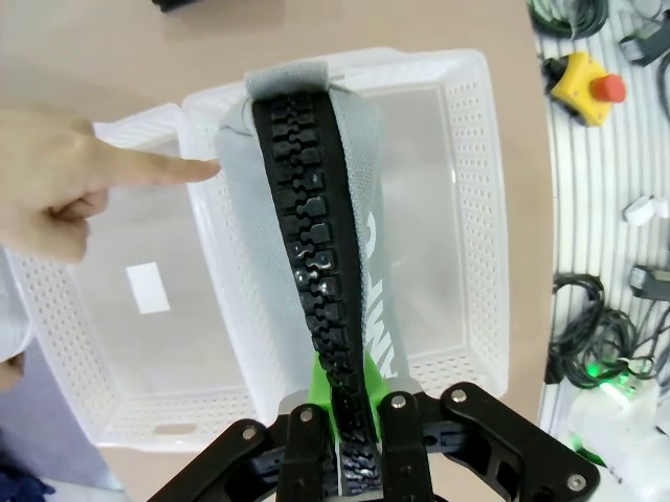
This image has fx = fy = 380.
the surface at x=474, y=288 vs the surface at x=627, y=87 farther ... surface at x=627, y=87
Euclidean the pouch @ x=314, y=241–the surface at x=474, y=288 (centimetres) ... 26.1
farther of the pouch @ x=314, y=241 and the surface at x=41, y=65 ... surface at x=41, y=65
the surface at x=40, y=186 depth value (centimetres) ... 13.7
the surface at x=482, y=88/the surface at x=461, y=315 closer to camera ... surface at x=482, y=88
the surface at x=110, y=215 distance from lens (centimetres) ... 32.1
the surface at x=110, y=215 ↔ the surface at x=461, y=315 distance (centimetres) ... 35.8
